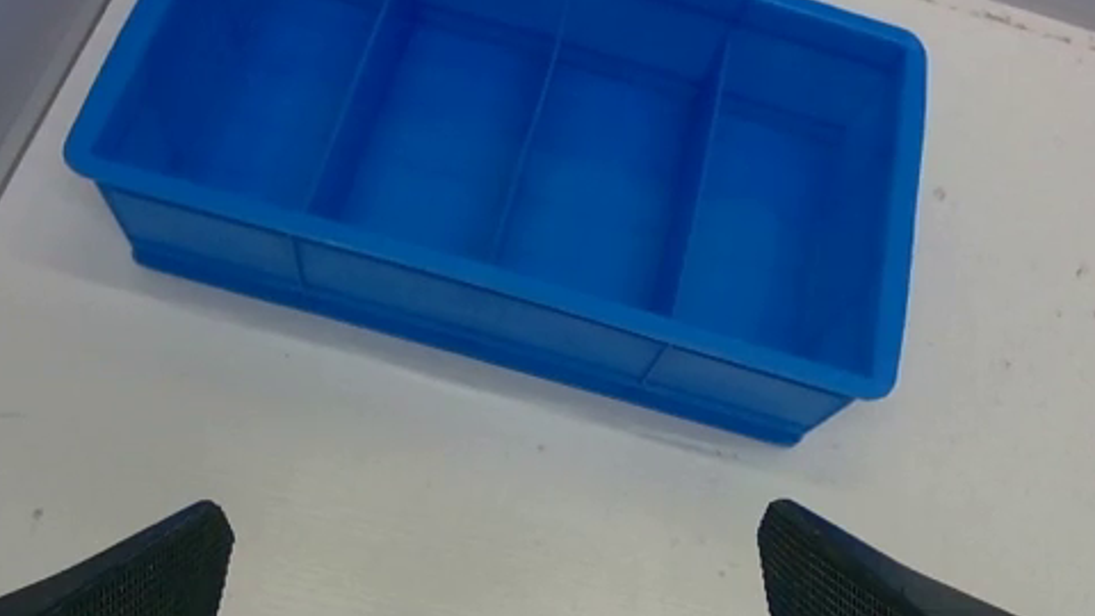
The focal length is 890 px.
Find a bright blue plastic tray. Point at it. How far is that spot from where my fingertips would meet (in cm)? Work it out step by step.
Where the fingertips would meet: at (482, 569), depth ~ 14.8 cm
Bright blue plastic tray: at (393, 106), depth ~ 46.3 cm
Ahead = object depth - fingertip depth = 46.3 - 14.8 = 31.5 cm
Right of the fingertips ~ -6.4 cm
Down from the fingertips ~ -18.9 cm
Straight-line distance = sqrt(ahead**2 + right**2 + down**2) = sqrt(31.5**2 + (-6.4)**2 + (-18.9)**2) = 37.3 cm
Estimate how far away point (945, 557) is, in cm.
42.8
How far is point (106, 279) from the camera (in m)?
0.418
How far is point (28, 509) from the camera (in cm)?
38.0
